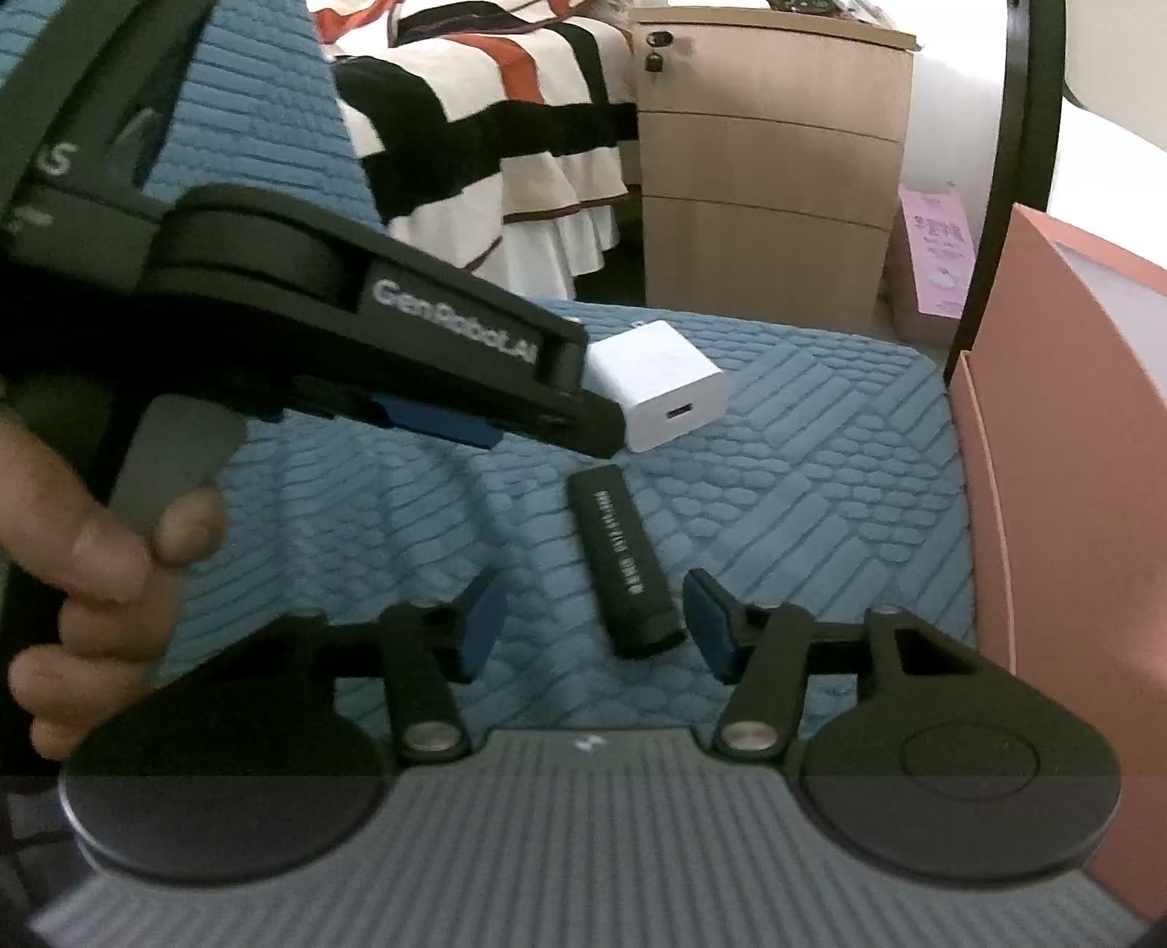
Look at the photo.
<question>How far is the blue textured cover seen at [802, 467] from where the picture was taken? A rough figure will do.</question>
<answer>22 centimetres.</answer>
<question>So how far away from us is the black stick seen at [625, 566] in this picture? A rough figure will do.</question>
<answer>19 centimetres.</answer>
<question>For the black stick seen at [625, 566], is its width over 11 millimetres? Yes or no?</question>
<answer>Yes.</answer>
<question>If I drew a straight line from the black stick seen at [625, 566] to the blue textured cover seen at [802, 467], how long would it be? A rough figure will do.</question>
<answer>9 centimetres.</answer>
